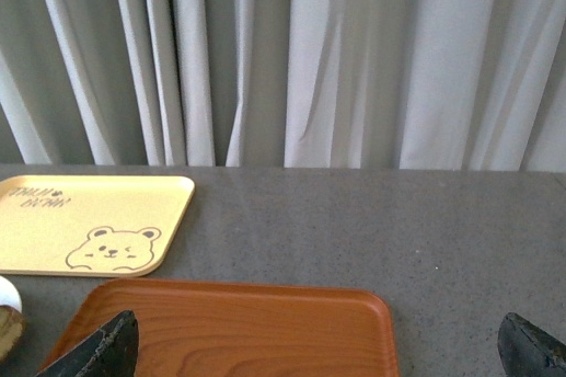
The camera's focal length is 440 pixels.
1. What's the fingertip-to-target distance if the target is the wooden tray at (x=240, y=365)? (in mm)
304mm.
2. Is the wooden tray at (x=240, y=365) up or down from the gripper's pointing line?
Down.
